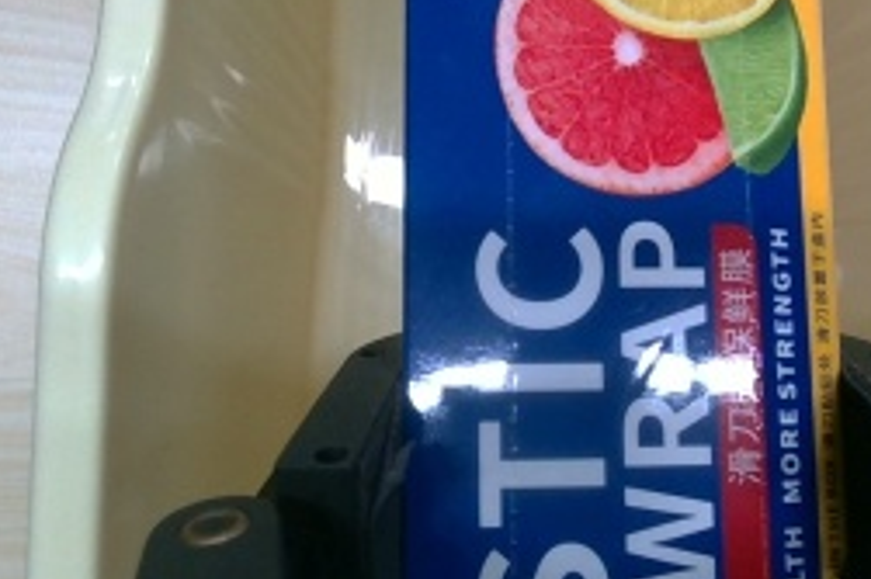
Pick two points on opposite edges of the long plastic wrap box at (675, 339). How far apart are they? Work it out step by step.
Real span: about 5.1 cm
Edges: (404, 339), (838, 339)
Span in pixels = 838 - 404 = 434 px
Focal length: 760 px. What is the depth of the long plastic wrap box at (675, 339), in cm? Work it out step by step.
Distance from the camera = focal length * real span / span in pixels = 760 * 5.1 / 434 = 8.9 cm
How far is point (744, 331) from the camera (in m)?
0.088
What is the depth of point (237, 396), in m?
0.182
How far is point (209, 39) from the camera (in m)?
0.148
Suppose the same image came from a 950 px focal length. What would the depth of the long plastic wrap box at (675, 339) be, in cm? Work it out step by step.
Distance from the camera = focal length * real span / span in pixels = 950 * 5.1 / 434 = 11.2 cm
